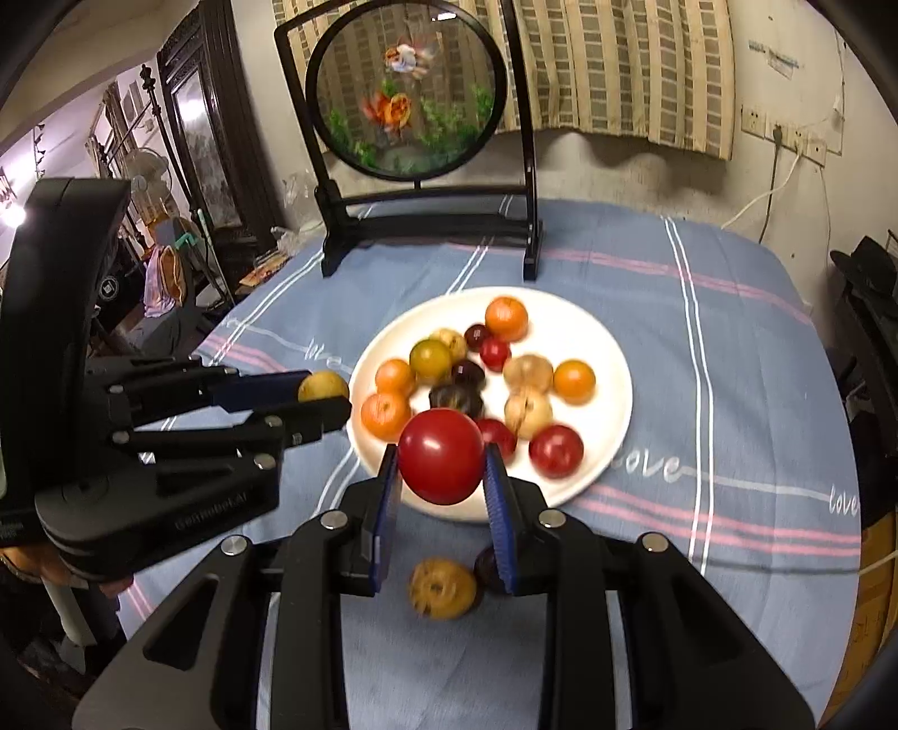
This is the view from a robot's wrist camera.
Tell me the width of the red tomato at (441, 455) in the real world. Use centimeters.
It's about 2.7 centimeters across.
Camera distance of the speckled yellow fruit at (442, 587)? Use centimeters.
About 18.8 centimeters from the camera.
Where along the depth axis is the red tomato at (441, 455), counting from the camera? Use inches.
Depth: 4.0 inches.
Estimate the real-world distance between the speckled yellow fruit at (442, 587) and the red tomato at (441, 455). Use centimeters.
About 14.2 centimeters.
